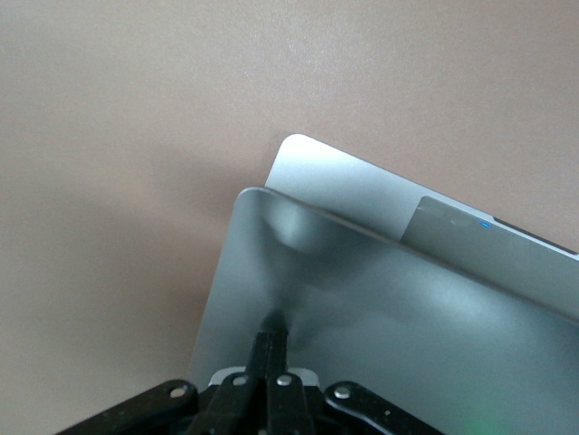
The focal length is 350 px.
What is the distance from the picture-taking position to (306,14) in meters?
0.185

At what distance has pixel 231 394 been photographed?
0.110 m

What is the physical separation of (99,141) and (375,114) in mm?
164

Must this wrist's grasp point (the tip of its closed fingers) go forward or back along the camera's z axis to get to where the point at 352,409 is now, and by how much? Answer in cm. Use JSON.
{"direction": "back", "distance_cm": 6.3}

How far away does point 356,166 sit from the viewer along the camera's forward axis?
0.642 feet

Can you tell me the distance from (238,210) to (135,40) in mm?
120

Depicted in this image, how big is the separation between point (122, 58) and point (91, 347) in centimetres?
19.3

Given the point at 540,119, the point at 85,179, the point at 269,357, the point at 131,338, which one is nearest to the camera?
the point at 269,357

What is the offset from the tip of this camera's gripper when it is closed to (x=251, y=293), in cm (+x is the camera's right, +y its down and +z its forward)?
(-1.0, -2.7, 1.0)

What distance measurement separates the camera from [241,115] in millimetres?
200

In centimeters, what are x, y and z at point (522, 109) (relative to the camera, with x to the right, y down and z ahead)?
(12.4, -6.0, 18.7)

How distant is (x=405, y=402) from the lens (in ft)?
0.610

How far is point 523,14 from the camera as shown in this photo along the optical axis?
177 millimetres

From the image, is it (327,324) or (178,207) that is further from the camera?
(178,207)

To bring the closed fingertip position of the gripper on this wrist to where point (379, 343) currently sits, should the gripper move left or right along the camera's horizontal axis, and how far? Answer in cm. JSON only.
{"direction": "right", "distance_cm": 5.4}

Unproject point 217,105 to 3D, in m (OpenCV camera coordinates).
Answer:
(-0.043, -0.066, 0.200)

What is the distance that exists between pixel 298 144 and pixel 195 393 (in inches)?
5.26

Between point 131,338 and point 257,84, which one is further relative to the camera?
point 131,338

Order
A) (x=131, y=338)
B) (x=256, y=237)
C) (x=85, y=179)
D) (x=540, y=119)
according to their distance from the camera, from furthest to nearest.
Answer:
(x=131, y=338)
(x=85, y=179)
(x=540, y=119)
(x=256, y=237)

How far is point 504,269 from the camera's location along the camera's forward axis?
20.3 centimetres

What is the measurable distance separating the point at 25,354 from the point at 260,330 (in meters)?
0.194

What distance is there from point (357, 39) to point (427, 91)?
1.83 inches

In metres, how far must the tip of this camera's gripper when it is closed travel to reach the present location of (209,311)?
0.041

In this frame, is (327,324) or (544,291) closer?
(327,324)

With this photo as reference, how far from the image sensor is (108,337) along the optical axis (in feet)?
0.795

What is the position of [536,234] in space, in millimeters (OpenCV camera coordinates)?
(141, 7, 201)

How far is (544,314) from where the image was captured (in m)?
0.164
